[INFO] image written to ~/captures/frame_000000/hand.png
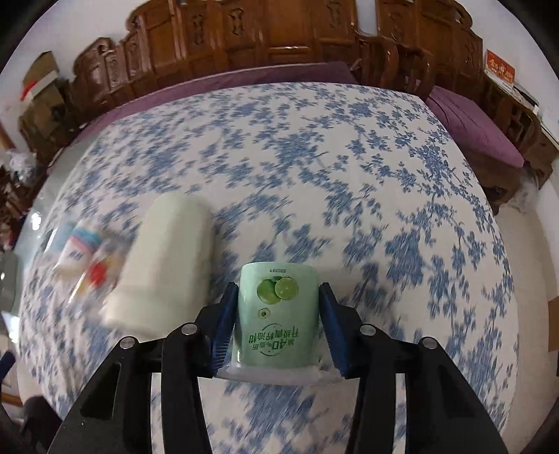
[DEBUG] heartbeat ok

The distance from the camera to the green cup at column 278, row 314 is 98 millimetres.
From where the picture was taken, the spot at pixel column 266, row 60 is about 822 millimetres away.
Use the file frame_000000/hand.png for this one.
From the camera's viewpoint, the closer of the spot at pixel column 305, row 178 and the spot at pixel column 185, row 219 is the spot at pixel column 185, row 219.
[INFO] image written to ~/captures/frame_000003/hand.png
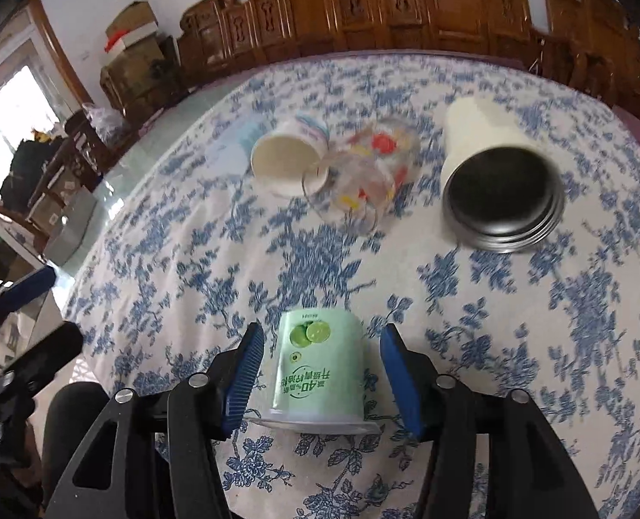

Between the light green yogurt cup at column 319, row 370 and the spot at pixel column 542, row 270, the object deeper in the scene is the spot at pixel column 542, row 270.
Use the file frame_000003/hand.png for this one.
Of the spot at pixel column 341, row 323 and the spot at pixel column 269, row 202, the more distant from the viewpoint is the spot at pixel column 269, row 202.
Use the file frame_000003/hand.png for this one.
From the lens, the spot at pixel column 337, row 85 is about 415 millimetres away.
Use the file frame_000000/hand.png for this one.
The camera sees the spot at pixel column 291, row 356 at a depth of 92 millimetres.
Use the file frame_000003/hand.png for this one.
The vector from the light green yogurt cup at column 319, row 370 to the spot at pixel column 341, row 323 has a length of 27 millimetres.
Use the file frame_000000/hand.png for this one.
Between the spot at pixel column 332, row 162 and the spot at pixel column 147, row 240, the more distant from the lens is the spot at pixel column 332, row 162.
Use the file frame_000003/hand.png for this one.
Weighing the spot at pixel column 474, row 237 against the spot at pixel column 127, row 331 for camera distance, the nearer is the spot at pixel column 474, row 237.
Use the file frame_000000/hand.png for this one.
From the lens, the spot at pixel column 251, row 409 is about 143 millimetres away.
